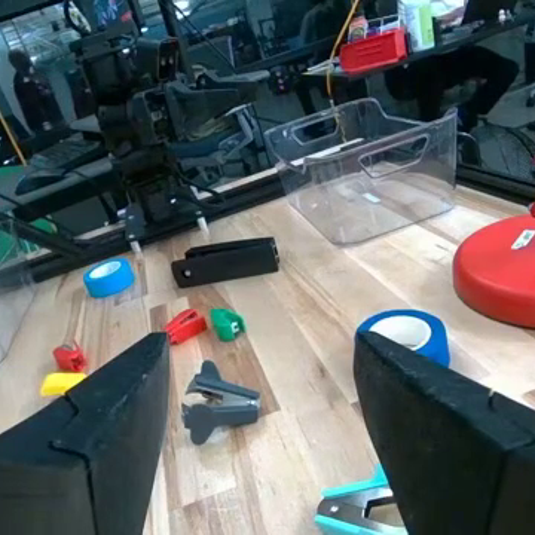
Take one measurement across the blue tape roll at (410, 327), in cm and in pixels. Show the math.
True size ≈ 5.4 cm
Opposite edges: (376, 314), (447, 344)
Size in the image = √((447 − 376)² + (344 − 314)²) = 77 px
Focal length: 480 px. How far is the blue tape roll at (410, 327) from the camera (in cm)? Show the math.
Depth = focal length × true size ÷ size in the image = 480 × 5.4 ÷ 77 = 33.7 cm
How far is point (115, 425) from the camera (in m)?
0.067
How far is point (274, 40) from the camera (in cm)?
346.7
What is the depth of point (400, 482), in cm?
8.5
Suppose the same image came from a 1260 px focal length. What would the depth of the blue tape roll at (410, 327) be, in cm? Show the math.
Depth = focal length × true size ÷ size in the image = 1260 × 5.4 ÷ 77 = 88.4 cm
